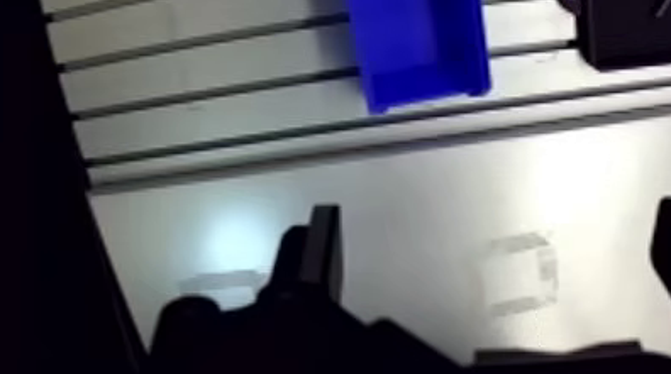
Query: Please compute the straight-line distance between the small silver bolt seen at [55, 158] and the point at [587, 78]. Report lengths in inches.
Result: Not in this picture.
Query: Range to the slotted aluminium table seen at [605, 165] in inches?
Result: 23.7
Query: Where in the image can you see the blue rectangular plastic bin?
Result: [417, 2]
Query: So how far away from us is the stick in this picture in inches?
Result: Stick not found.
